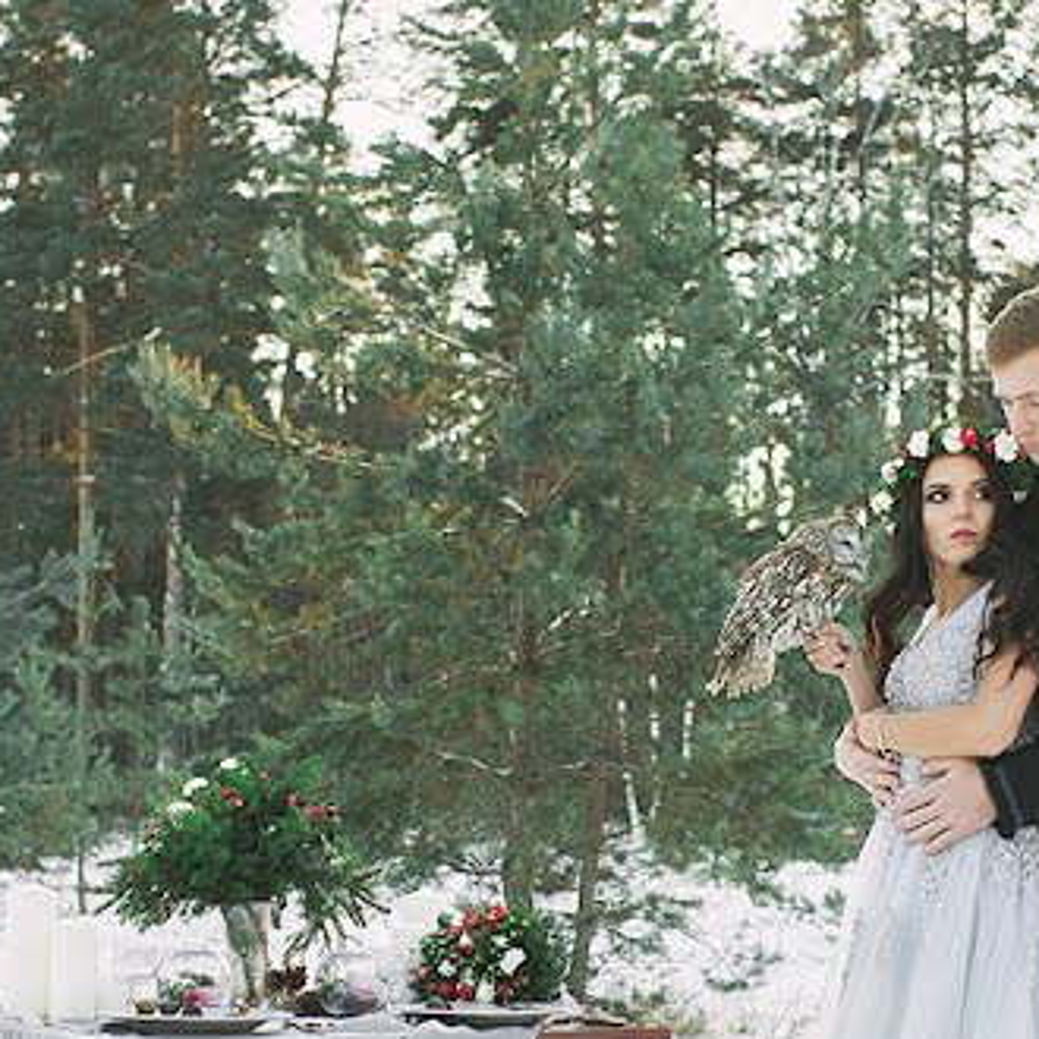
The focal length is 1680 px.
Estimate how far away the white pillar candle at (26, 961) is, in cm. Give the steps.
Edges: (33, 885), (25, 1019)
Actual size ≈ 22.0 cm
Apparent size = √((33 − 25)² + (1019 − 885)²) = 134 px
Depth = focal length × actual size ÷ apparent size = 1680 × 22.0 ÷ 134 = 275.8 cm
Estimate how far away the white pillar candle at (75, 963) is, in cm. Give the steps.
Edges: (75, 916), (75, 1023)
Actual size ≈ 17.5 cm
Apparent size = 1023 − 916 = 107 px
Depth = focal length × actual size ÷ apparent size = 1680 × 17.5 ÷ 107 = 274.8 cm
